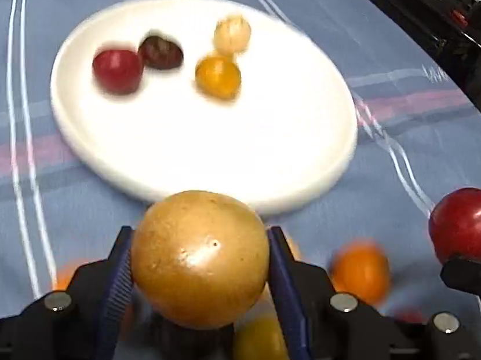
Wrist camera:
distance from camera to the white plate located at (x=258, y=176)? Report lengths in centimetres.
The camera is 26.7 cm from the white plate located at (x=258, y=176).
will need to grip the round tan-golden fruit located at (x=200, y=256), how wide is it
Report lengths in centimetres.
About 4.2 cm across.
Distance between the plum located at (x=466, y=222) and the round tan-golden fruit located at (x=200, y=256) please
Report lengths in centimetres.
Straight line: 12.1 cm.
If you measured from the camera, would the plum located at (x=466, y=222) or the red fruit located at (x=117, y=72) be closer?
The plum, I think.
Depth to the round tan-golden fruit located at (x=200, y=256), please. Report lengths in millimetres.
The depth is 97 mm.
